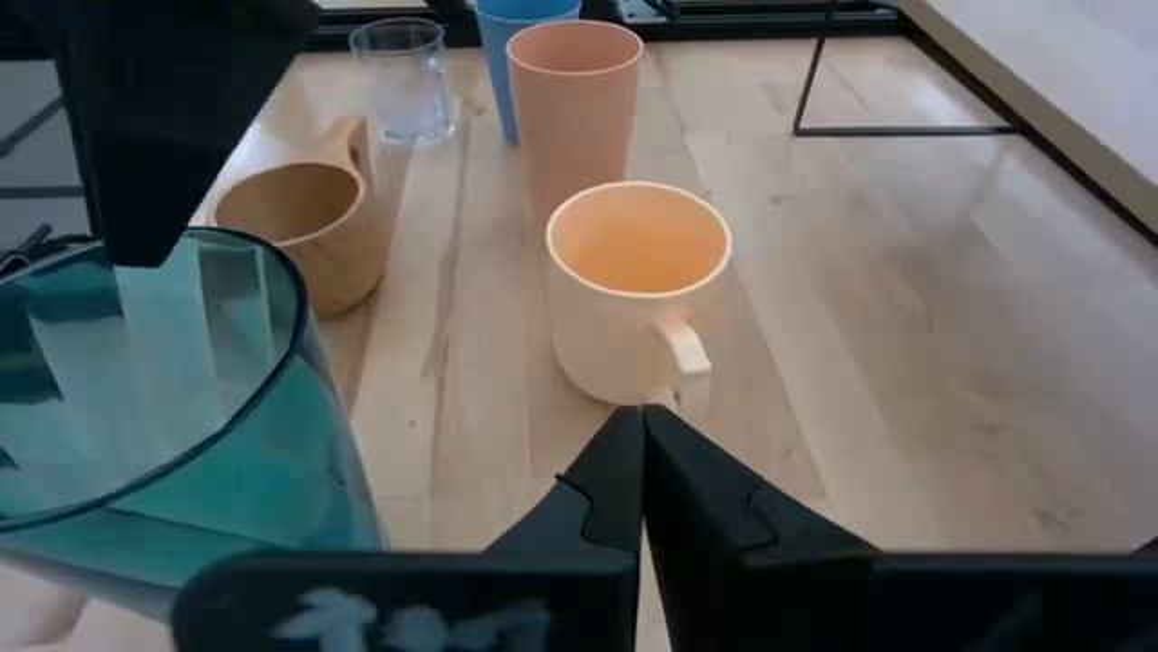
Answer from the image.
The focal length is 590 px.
### Is the wooden cup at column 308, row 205 sitting left or right of the mug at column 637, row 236 in the photo?
Left.

### Is the mug narrow enough to fit between gripper fingers opened all the way to 2.9 cm? Return a boolean.
False

